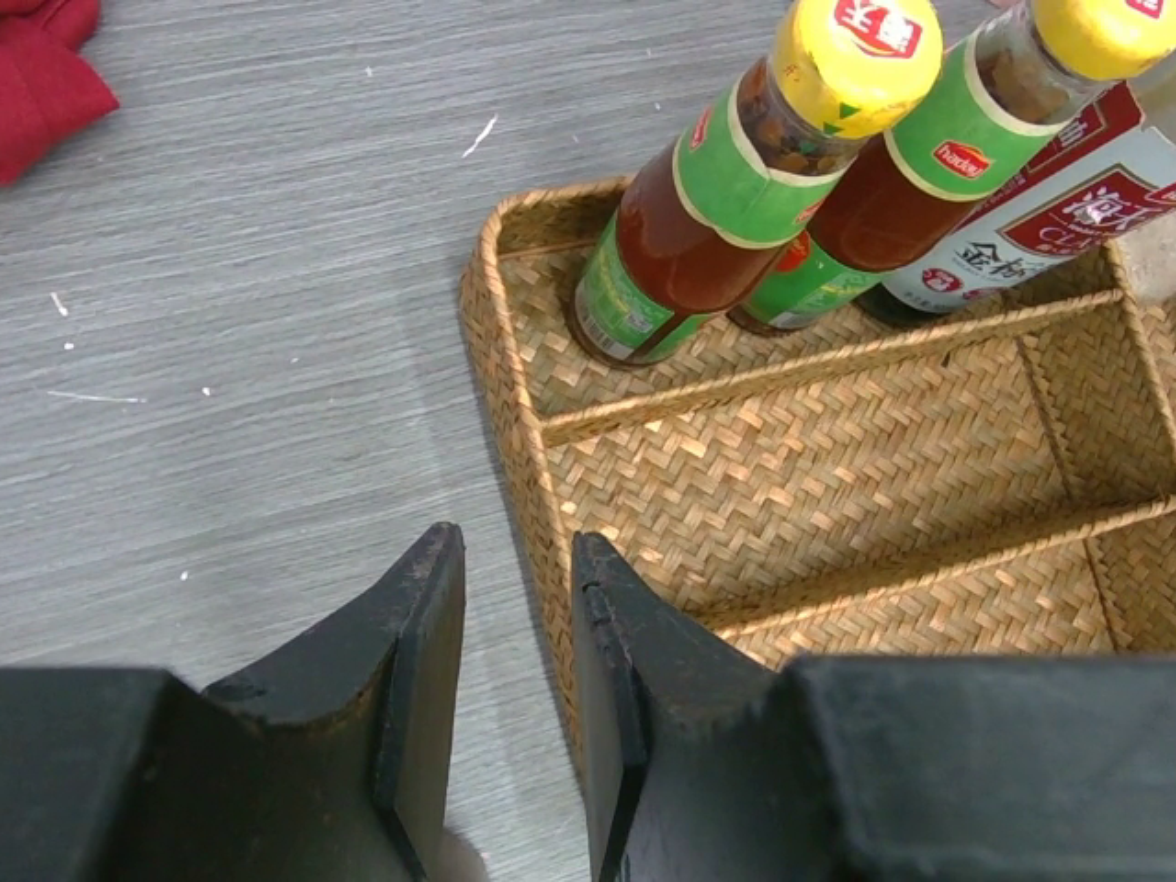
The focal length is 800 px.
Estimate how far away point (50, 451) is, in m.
0.304
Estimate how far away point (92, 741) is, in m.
0.032
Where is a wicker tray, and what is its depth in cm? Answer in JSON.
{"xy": [870, 487], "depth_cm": 34.9}
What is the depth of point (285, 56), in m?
0.339
